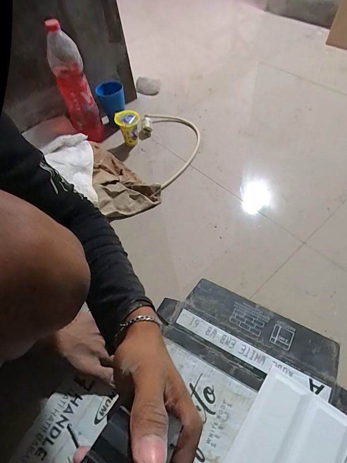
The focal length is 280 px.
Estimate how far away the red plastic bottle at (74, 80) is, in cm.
76.1
